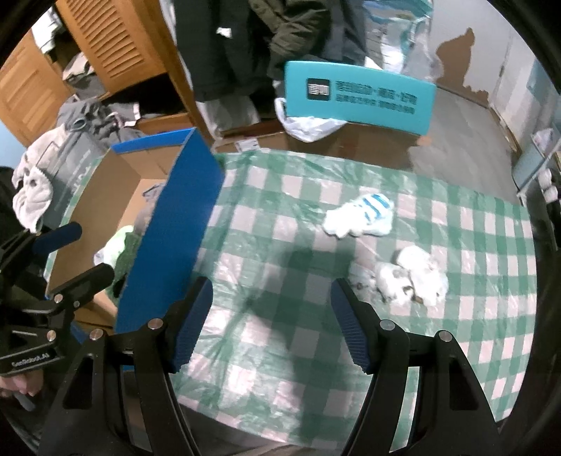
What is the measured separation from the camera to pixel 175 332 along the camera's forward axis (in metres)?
0.071

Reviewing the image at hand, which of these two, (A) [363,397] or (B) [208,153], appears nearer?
(A) [363,397]

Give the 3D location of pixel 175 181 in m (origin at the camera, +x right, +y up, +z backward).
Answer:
(-0.108, 0.052, -0.224)

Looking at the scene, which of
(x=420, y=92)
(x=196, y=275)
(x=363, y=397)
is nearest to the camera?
(x=363, y=397)

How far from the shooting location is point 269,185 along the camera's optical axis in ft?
1.024

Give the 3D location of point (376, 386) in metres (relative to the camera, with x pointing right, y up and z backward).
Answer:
(0.031, -0.047, -0.045)

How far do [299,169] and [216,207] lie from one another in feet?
0.446

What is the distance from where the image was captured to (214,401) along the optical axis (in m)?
0.195

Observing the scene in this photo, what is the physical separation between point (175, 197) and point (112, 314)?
0.251 metres

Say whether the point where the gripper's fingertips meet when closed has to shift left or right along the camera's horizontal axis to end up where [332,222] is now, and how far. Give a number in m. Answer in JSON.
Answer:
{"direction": "right", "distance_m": 0.073}

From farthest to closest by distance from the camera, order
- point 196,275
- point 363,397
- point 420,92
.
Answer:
point 420,92, point 196,275, point 363,397

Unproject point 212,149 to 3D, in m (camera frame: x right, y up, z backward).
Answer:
(-0.260, 0.342, -0.891)

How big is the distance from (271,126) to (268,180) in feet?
1.589

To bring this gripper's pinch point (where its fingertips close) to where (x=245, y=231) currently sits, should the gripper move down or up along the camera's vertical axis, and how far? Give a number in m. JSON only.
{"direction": "up", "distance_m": 0.030}

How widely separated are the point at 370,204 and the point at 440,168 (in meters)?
0.772

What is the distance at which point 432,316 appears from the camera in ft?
0.691

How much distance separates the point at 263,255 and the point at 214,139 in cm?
65.1

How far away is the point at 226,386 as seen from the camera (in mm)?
207

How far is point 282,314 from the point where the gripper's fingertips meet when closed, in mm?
137

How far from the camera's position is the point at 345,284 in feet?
0.345

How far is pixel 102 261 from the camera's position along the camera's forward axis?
0.270 m

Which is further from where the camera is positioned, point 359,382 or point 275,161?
point 275,161

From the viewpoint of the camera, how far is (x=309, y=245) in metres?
0.279

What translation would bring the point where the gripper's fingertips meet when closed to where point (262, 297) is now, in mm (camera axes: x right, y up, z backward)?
(-12, -50, -127)

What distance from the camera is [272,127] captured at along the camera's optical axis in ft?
2.306

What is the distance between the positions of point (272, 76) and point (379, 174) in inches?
12.93
